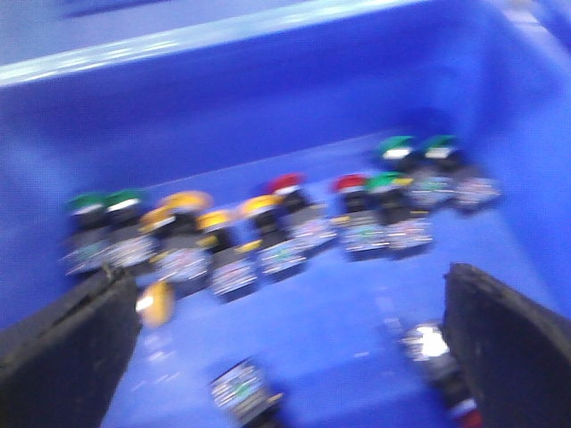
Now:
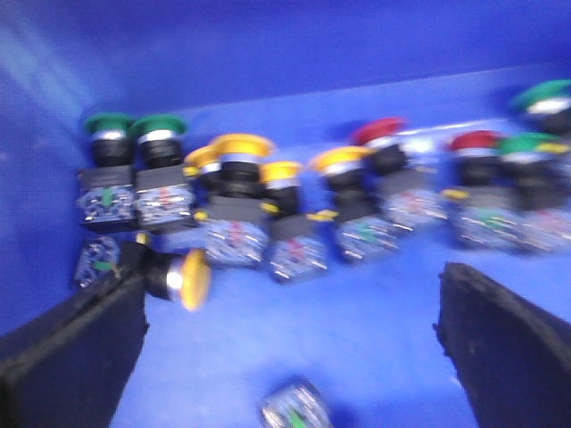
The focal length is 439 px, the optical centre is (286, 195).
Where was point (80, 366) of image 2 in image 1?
on the gripper
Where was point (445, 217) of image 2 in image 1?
[335, 236]
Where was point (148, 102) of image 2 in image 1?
[117, 183]
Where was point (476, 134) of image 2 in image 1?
[349, 177]
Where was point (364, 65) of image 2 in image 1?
[269, 141]
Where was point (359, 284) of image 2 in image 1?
[283, 293]
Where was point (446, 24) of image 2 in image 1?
[316, 110]
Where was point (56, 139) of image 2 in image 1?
[52, 213]
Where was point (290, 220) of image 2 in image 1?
[225, 251]
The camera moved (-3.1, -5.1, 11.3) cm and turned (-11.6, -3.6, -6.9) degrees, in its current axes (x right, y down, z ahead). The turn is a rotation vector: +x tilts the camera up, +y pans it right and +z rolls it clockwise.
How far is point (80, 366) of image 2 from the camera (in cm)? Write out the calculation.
Match in image 1: it moves with the camera, so can't triangulate
Depth ≈ 8.5 cm
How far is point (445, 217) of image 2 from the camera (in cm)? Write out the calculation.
Match in image 1: (335, 236)
Lens distortion: small
Corrected for the turn = (335, 236) rotated by (11.6, 3.6, 6.9) degrees = (363, 154)
Shift in x = 363 − 445 = -82 px
Pixels from centre = 363 − 286 = 77 px
Depth = (focal length × move right − pixels from centre × move ahead) ÷ shift = (439 × (-3.1) − 77 × 11.3) ÷ (-82) = (-1360.9 − 870.1) ÷ (-82) = -2231 ÷ (-82) = 27.2 cm
